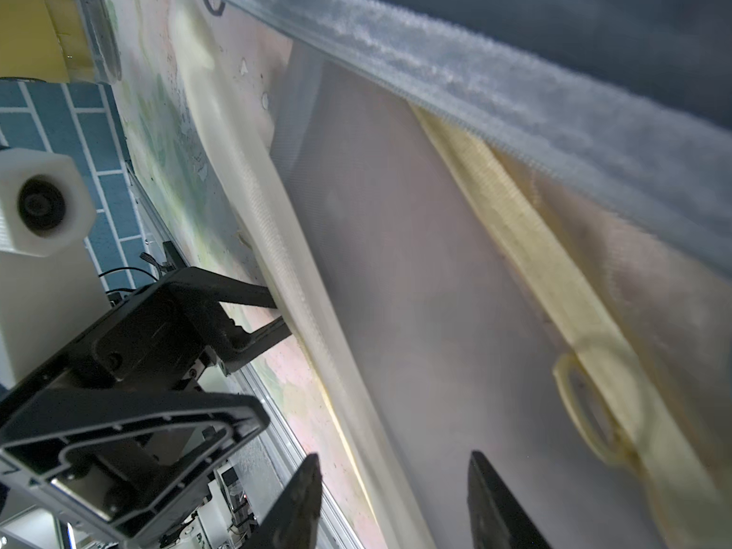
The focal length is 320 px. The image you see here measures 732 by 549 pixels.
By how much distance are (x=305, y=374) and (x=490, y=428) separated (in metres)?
0.143

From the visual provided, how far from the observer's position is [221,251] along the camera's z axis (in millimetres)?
289

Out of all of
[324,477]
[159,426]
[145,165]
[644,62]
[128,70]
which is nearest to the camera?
[644,62]

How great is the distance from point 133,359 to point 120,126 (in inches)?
20.69

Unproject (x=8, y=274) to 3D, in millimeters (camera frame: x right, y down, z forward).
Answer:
(-136, 0, 130)

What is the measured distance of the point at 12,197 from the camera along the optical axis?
11.6 centimetres

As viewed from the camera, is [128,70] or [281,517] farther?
[128,70]

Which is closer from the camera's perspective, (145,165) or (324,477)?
(324,477)

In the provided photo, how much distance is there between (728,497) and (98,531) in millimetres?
204

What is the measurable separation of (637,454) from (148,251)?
2.518 ft

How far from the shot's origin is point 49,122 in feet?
1.576

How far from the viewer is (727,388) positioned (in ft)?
0.186

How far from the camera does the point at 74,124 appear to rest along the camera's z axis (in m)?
0.498

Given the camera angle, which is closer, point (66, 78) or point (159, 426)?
point (159, 426)

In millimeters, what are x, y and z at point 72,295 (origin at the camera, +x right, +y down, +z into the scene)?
(-133, 9, 153)

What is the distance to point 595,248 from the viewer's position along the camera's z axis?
0.067 meters

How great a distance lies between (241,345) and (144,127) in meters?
0.324

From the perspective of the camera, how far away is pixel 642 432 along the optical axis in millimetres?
69

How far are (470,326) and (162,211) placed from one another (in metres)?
0.478

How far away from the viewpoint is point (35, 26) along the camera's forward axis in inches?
12.75

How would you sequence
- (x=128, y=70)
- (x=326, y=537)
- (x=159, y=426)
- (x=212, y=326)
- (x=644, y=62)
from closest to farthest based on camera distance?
(x=644, y=62)
(x=159, y=426)
(x=212, y=326)
(x=326, y=537)
(x=128, y=70)

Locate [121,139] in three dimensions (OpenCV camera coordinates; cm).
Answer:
(-39.0, -20.1, 53.8)

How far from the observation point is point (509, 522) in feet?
0.210
